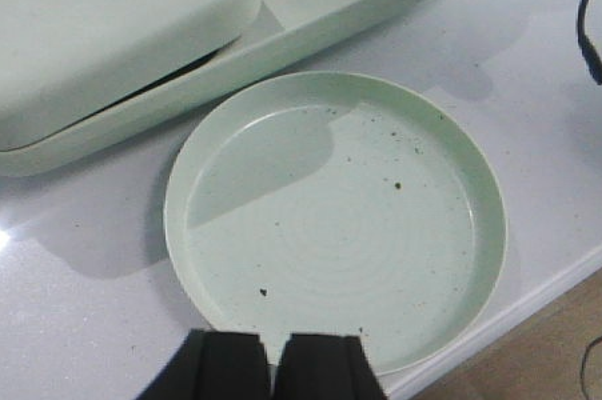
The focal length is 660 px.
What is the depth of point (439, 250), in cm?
37.1
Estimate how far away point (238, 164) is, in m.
0.39
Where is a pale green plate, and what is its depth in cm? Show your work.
Position in the image: (333, 207)
Endpoints: (166, 205), (505, 236)
Apparent size = √((505 - 166)² + (236 - 205)²) = 340 px
Physical size ≈ 18.6 cm
Depth = focal length · physical size / apparent size = 660 · 18.6 / 340 = 36.1 cm
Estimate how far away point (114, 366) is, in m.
0.34
